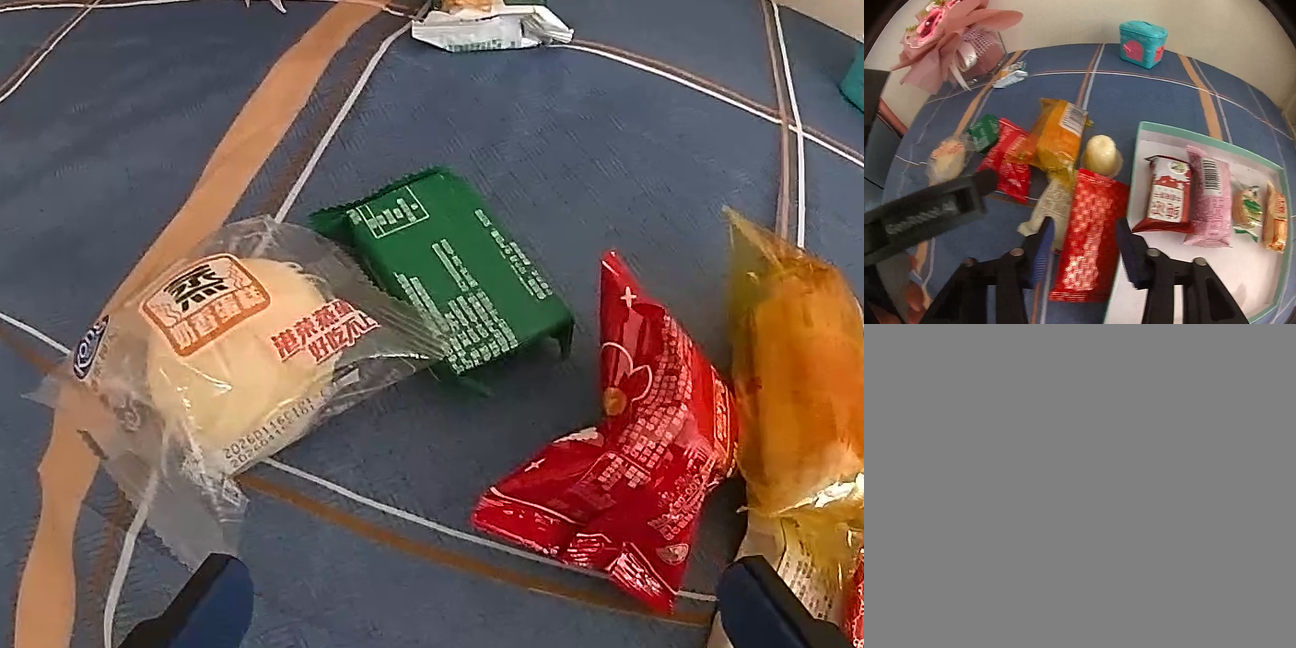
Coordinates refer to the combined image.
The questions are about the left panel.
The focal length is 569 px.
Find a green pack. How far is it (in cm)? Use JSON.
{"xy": [457, 283], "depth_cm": 16.3}
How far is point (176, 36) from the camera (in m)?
0.226
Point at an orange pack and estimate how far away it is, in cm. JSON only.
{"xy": [803, 375], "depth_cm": 14.3}
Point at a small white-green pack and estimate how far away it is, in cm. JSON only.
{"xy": [489, 12], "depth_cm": 20.7}
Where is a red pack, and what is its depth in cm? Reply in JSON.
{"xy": [623, 439], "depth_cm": 13.1}
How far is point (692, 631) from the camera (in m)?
0.161
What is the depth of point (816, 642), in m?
0.075
